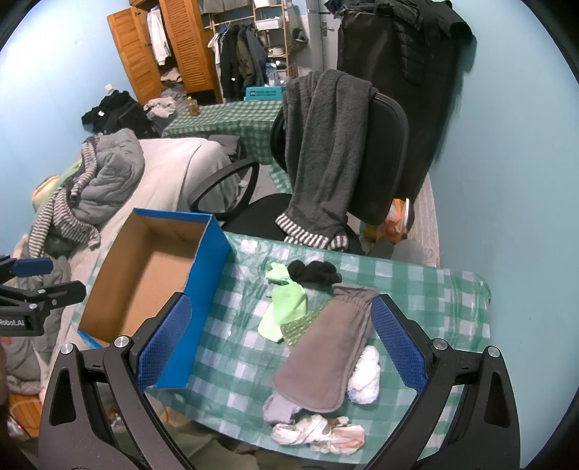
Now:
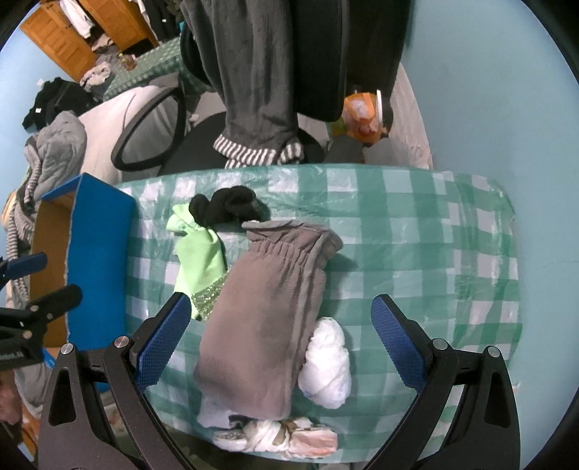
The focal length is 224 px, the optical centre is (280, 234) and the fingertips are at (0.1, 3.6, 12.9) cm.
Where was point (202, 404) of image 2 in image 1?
[271, 403]
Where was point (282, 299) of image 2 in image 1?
[352, 328]
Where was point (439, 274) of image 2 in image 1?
[434, 330]
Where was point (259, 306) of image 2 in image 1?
[341, 331]
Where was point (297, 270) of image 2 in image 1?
[362, 313]
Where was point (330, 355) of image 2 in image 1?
[370, 366]
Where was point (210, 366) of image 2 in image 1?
[295, 371]
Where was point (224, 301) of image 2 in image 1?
[318, 327]
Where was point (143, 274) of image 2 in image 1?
[232, 304]
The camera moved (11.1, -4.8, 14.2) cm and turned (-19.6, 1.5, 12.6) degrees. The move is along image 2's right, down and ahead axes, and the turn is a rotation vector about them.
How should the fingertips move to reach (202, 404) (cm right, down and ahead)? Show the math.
In image 1: (271, 403)
Lens distortion: too large to triangulate
Depth by eye ≈ 18.5 cm
Right of the camera ≈ -8.7 cm
Down from the camera ≈ 19.0 cm
From the fingertips = (right, down, depth) - fingertips = (-8.7, 19.0, 18.5) - (0.1, 3.6, 12.9) = (-8.8, 15.4, 5.6) cm
Would closing now pinch that exact spot? no
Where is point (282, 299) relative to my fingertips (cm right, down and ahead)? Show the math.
In image 1: (352, 328)
Lens distortion: too large to triangulate
Depth by eye ≈ 17.5 cm
Right of the camera = (x - centre x) * depth / focal length = (282 - 280) * 17.5 / 224 = 0.2 cm
Down from the camera = (y - centre y) * depth / focal length = (299 - 234) * 17.5 / 224 = 5.1 cm
From the fingertips = (right, down, depth) - fingertips = (0.2, 5.1, 17.5) - (0.1, 3.6, 12.9) = (0.1, 1.5, 4.6) cm
Would closing now pinch that exact spot? no
